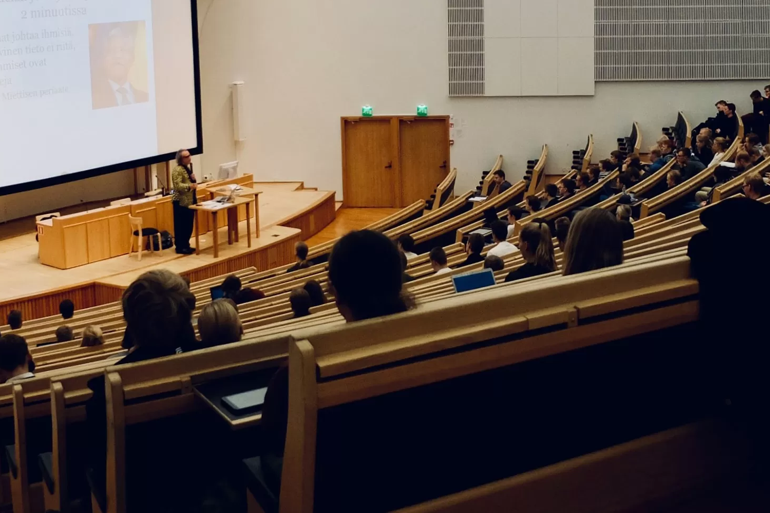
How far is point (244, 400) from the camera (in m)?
2.672
